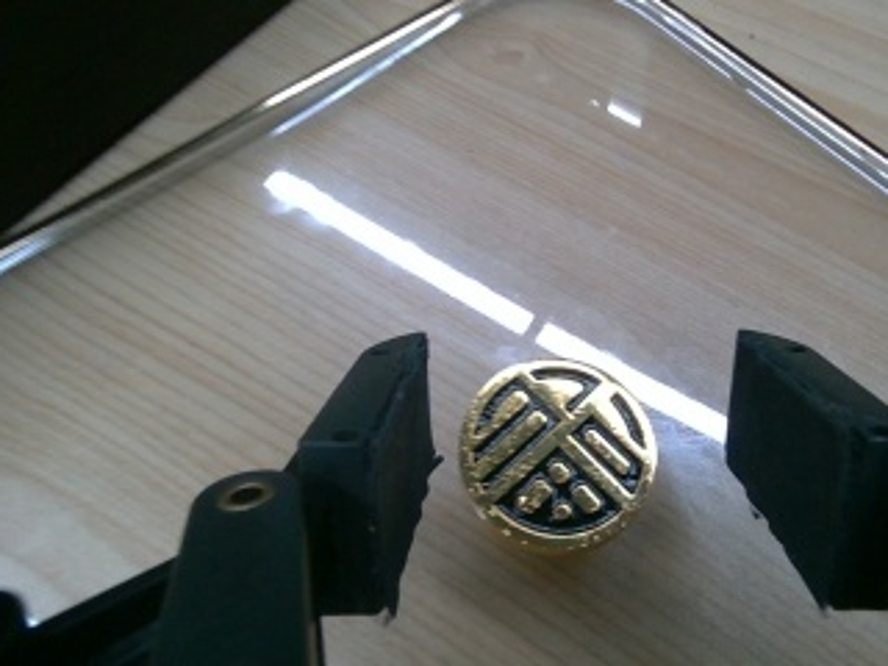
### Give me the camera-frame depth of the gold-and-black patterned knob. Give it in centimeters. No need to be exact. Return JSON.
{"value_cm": 12}

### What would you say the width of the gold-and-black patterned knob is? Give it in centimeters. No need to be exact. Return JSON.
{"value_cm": 4}

